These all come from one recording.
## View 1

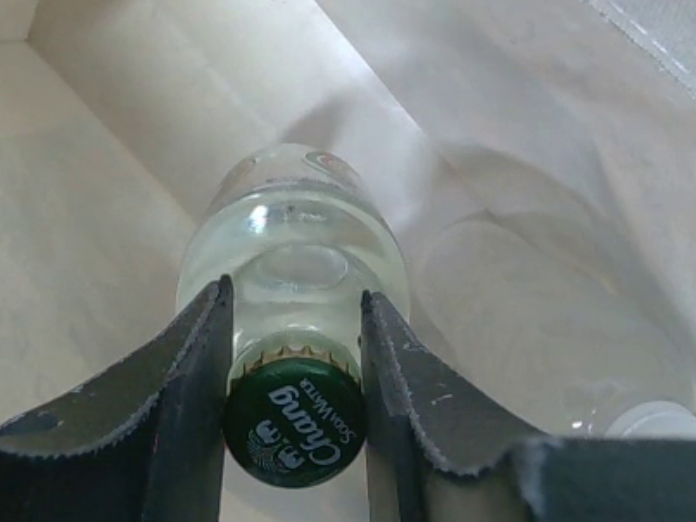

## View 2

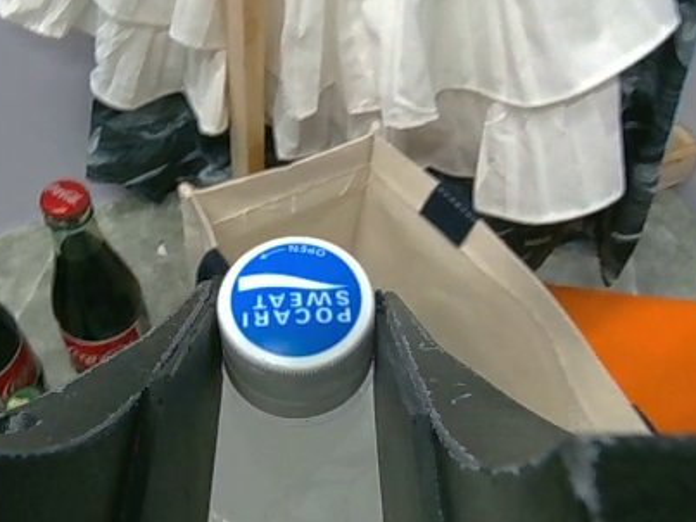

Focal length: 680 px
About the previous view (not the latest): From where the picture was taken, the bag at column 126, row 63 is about 329 mm away.
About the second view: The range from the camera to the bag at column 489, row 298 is 443 mm.
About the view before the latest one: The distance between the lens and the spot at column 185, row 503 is 78 mm.
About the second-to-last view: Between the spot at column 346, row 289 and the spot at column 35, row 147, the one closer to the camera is the spot at column 346, row 289.
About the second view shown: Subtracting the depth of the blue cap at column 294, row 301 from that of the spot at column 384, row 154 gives 338 mm.
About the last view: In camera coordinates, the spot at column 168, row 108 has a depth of 665 mm.
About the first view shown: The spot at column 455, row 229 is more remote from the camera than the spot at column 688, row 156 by 216 mm.
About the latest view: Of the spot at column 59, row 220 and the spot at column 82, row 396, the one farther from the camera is the spot at column 59, row 220.
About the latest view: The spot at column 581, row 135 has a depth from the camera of 466 mm.
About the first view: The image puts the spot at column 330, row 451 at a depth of 127 mm.
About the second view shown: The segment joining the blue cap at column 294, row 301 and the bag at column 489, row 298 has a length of 333 mm.
